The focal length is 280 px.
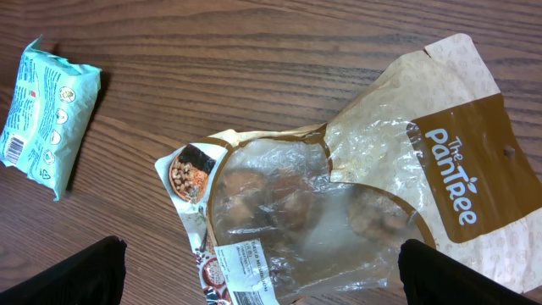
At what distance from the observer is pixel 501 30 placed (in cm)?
17.0

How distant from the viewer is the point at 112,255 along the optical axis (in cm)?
8.8

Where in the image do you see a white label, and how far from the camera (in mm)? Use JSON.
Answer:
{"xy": [244, 259], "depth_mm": 176}

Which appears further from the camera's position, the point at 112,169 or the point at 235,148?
the point at 112,169

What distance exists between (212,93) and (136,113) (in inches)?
2.88

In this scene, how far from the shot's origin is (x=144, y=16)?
9.24 inches

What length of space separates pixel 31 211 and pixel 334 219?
0.296m

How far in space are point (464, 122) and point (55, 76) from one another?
294 millimetres

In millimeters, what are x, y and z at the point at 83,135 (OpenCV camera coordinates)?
(-170, -14, 249)

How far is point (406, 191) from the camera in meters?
0.149

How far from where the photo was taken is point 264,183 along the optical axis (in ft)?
0.612

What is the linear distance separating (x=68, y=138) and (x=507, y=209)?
0.315 m

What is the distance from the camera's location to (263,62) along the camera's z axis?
20.8 centimetres

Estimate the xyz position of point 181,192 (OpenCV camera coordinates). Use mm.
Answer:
(-62, 30, 196)

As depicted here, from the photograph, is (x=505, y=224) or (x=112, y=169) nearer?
(x=505, y=224)

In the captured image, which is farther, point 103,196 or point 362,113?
point 103,196

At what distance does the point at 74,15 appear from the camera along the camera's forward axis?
0.254m

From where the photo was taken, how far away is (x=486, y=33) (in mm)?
172
